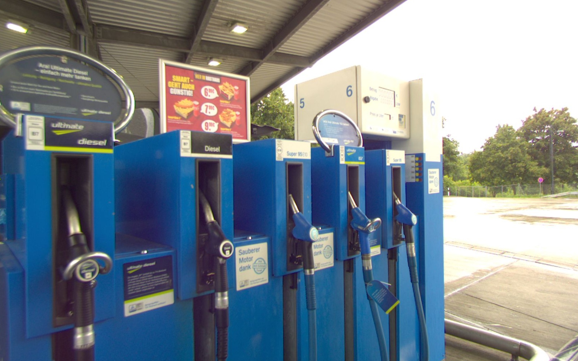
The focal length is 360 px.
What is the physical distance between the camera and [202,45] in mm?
1500

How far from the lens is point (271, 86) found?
1549mm

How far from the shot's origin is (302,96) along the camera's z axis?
223 cm

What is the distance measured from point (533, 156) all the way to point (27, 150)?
61924mm

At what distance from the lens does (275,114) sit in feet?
5.52

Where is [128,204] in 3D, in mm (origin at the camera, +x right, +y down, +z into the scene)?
(-1006, 147, 2209)

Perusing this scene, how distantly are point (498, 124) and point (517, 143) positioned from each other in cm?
391

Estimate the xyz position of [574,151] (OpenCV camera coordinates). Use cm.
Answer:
(3918, -380, 5026)

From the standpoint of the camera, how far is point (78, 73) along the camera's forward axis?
99 cm

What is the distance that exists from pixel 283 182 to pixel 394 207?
20.8 meters

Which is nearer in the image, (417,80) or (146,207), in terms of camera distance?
(417,80)

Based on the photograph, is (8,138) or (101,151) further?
(8,138)

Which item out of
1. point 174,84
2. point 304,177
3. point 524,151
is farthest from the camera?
point 524,151

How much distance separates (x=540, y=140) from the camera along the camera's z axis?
1963 inches

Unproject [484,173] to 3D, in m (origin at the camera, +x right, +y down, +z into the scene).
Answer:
(28.29, -0.93, 52.66)

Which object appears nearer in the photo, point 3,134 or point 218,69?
point 218,69

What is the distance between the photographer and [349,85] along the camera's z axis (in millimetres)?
1936

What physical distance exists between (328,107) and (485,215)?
17.4 meters

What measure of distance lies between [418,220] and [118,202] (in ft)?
44.1

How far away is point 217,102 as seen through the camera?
1619 millimetres

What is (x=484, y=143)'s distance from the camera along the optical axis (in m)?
53.9

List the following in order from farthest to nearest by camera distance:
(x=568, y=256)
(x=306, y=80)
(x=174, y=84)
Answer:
(x=568, y=256), (x=306, y=80), (x=174, y=84)

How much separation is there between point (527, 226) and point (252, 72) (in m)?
14.0
